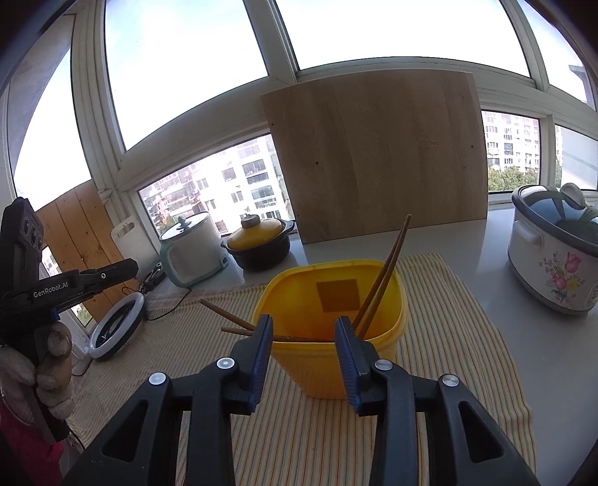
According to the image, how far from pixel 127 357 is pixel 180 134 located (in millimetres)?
618

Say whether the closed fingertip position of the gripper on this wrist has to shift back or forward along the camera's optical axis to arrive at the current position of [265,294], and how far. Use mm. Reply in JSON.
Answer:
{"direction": "forward", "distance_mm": 119}

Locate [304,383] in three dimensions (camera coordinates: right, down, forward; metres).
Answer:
(0.004, 0.137, 0.229)

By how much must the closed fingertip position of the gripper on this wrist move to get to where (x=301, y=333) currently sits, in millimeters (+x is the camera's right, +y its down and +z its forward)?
(-1, 62, 169)

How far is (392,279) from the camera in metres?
0.221

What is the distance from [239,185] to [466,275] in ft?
2.163

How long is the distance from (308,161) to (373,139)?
0.538 ft

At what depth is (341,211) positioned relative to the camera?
0.568 metres

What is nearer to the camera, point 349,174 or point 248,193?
point 349,174

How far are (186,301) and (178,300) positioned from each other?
3.9cm

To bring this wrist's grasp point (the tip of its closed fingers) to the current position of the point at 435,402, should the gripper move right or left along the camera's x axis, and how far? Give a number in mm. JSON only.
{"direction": "right", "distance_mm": 47}

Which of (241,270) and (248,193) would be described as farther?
(248,193)

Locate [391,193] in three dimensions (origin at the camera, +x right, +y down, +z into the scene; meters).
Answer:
(0.225, -0.163, 0.522)

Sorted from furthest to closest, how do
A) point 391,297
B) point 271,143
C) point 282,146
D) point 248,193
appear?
point 248,193 → point 271,143 → point 282,146 → point 391,297

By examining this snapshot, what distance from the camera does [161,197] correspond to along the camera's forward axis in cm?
72.9

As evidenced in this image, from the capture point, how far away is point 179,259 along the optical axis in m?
0.545

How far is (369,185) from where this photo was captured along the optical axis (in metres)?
0.522

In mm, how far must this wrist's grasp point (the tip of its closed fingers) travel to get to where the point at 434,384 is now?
80

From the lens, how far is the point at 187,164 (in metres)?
0.631

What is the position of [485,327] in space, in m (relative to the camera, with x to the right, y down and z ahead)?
(0.283, 0.103, 0.256)

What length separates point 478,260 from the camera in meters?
0.380

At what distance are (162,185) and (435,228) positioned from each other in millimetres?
893

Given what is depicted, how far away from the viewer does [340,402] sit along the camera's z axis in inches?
9.72

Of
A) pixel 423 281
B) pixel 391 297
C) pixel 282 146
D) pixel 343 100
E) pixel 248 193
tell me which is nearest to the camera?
pixel 391 297

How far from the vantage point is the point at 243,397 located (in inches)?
2.62

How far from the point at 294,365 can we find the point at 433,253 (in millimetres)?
391

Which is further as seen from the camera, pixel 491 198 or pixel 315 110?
pixel 491 198
